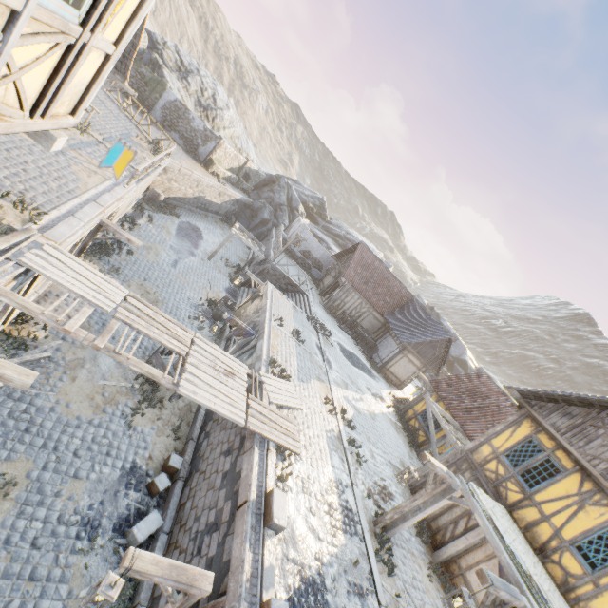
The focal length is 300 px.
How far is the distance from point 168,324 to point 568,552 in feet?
43.4

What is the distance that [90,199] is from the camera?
10570 mm

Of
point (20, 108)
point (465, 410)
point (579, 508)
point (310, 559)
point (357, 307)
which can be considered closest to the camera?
point (20, 108)

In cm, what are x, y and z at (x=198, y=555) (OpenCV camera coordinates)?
(-237, 563, 681)

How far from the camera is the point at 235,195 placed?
105 ft

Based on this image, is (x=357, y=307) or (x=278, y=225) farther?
(x=278, y=225)

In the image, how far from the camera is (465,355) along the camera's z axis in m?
39.6

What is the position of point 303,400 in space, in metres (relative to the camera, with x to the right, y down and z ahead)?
(-0.02, 3.76, 11.84)

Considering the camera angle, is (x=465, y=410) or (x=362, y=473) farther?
(x=465, y=410)

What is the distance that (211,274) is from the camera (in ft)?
71.8

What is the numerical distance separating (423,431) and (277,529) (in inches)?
554

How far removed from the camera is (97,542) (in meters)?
7.03

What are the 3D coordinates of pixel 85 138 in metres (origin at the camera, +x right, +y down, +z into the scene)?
(-9.98, -7.56, 13.86)

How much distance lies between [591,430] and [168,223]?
82.7ft

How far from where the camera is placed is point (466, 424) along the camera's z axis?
1631 centimetres

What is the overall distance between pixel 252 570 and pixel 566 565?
924 cm

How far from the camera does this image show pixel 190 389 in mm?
7480

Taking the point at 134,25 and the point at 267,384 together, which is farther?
the point at 267,384

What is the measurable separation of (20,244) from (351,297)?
21.5m

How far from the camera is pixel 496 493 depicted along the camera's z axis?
10.9 m

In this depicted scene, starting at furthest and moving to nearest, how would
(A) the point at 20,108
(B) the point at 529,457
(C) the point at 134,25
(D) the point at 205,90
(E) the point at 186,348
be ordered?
(D) the point at 205,90
(B) the point at 529,457
(E) the point at 186,348
(C) the point at 134,25
(A) the point at 20,108

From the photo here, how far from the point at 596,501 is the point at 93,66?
14966mm

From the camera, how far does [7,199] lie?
25.4 ft
